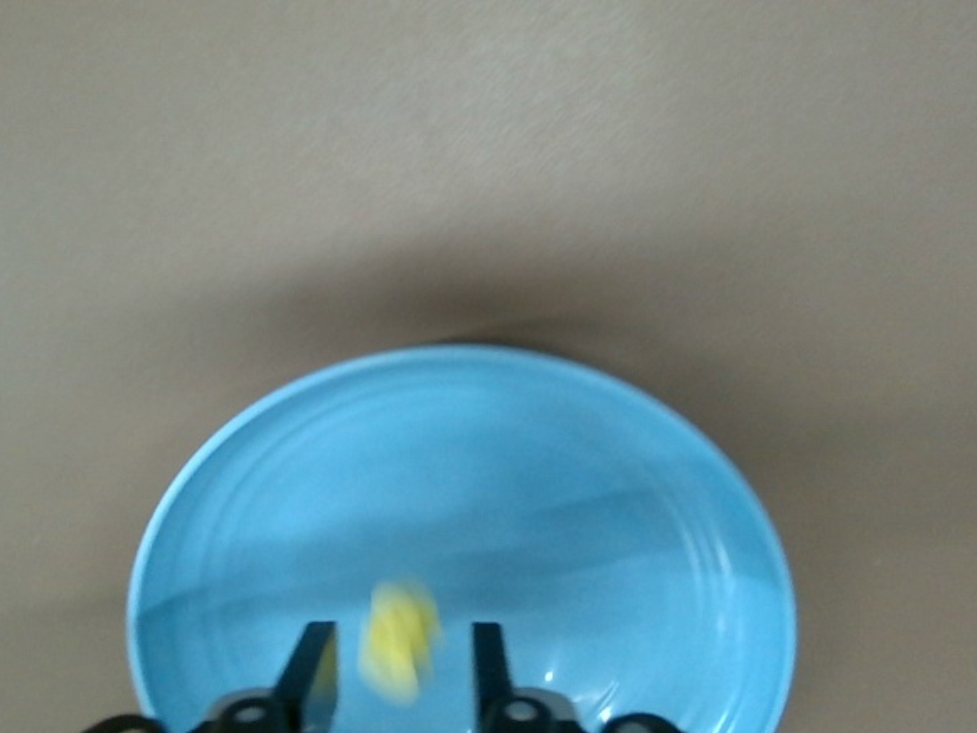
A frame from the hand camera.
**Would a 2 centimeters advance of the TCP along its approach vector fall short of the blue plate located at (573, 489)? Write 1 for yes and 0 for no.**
1

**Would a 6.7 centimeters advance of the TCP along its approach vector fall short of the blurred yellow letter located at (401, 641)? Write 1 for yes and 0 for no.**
0

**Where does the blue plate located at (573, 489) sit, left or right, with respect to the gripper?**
right

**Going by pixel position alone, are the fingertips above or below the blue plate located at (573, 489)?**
below

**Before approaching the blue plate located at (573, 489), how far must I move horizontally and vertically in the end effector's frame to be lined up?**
4.9 centimeters right; 3.6 centimeters up

